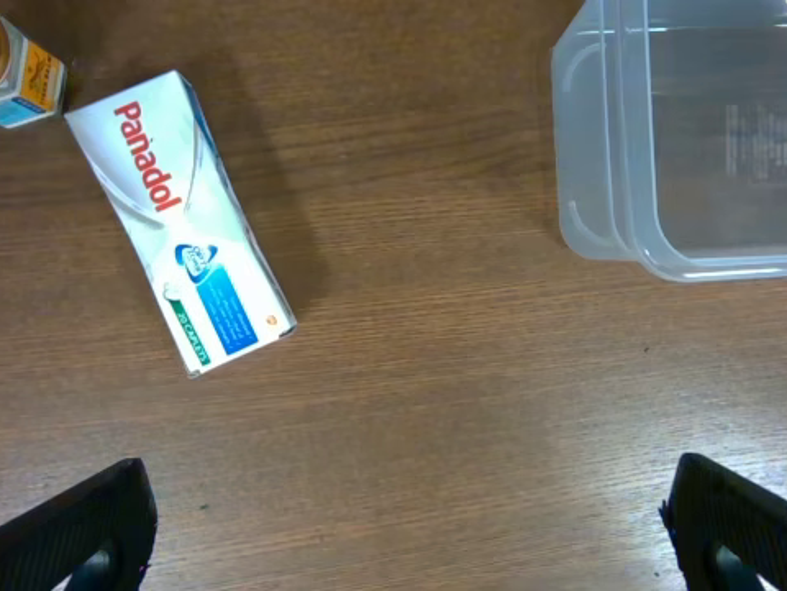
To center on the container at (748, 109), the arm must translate right.
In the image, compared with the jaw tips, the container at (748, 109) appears higher.
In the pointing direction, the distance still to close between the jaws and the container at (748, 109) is 0.221 m.
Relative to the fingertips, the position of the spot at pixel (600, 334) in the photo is higher.
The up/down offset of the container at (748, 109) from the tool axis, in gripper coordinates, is 0.039 m up.
